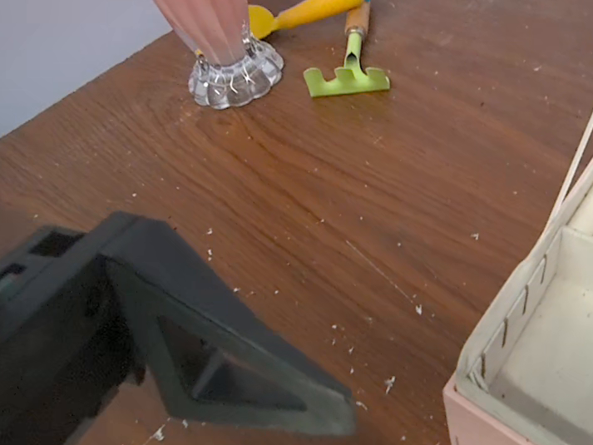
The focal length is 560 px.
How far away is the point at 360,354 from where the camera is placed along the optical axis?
35.5 cm

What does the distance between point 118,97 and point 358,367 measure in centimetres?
40.5

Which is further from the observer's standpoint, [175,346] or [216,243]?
[216,243]

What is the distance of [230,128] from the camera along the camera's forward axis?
53.9 cm

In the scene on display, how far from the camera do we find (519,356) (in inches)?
11.35

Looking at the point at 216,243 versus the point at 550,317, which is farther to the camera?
the point at 216,243

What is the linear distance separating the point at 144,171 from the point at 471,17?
36.6 centimetres

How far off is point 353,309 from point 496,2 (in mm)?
393

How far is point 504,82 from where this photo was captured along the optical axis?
1.623 ft

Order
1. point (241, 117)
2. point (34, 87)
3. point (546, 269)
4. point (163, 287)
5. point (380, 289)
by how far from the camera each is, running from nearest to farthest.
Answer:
1. point (163, 287)
2. point (546, 269)
3. point (380, 289)
4. point (241, 117)
5. point (34, 87)

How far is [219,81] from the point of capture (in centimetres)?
55.6

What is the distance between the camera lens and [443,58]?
54.0 centimetres

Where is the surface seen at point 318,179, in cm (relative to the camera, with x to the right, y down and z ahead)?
(2.2, -3.4, 46.7)

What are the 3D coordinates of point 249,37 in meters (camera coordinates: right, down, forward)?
(-0.042, -0.169, 0.555)

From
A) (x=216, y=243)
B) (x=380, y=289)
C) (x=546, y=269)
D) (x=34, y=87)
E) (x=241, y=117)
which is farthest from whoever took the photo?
(x=34, y=87)

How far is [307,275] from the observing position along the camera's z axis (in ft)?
1.331

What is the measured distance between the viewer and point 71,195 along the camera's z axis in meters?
0.527

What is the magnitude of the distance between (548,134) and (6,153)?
51.3 cm

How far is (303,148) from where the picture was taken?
19.54 inches

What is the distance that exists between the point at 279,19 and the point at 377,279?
34.3 centimetres

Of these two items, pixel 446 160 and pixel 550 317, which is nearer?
pixel 550 317

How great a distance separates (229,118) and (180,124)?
0.161ft

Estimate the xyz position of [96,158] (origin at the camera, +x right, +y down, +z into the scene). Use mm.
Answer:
(-181, -57, 558)
